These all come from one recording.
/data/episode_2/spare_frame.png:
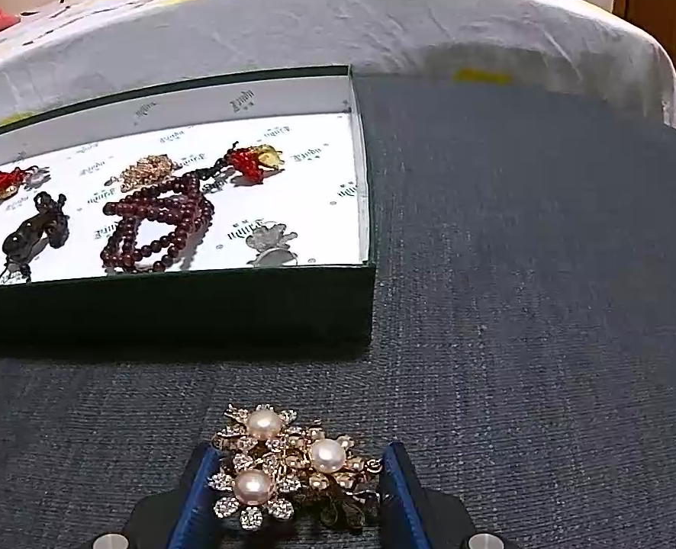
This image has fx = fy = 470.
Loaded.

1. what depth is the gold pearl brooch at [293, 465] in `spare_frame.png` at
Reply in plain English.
The gold pearl brooch at [293, 465] in `spare_frame.png` is at a depth of 11 centimeters.
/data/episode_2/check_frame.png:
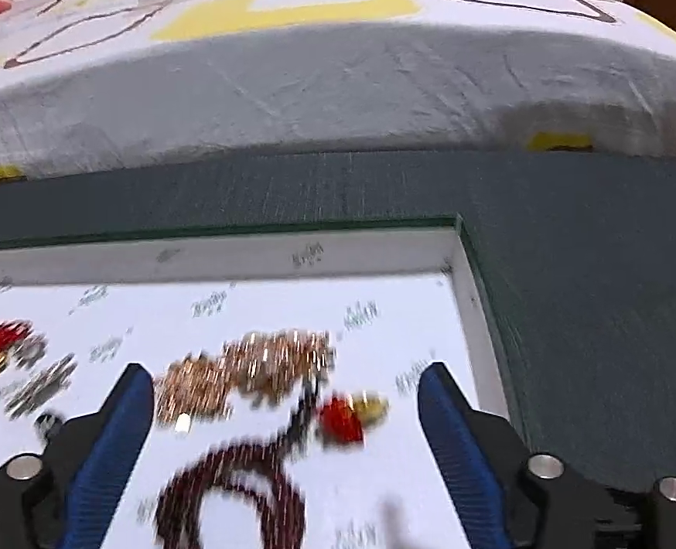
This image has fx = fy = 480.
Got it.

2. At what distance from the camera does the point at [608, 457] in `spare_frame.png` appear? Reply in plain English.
The point at [608, 457] in `spare_frame.png` appears at a camera distance of 13 centimeters.
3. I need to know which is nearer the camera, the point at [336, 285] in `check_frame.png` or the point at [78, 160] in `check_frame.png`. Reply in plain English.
Between the point at [336, 285] in `check_frame.png` and the point at [78, 160] in `check_frame.png`, the one closer to the camera is the point at [336, 285] in `check_frame.png`.
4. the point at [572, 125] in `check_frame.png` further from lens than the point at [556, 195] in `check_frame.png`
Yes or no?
Yes
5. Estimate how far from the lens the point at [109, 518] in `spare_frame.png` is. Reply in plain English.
The point at [109, 518] in `spare_frame.png` appears at a camera distance of 12 centimeters.
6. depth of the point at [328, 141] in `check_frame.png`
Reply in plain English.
The estimated depth of the point at [328, 141] in `check_frame.png` from the camera is 39 centimeters.
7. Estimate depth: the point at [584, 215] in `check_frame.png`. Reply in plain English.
The image puts the point at [584, 215] in `check_frame.png` at a depth of 30 centimeters.
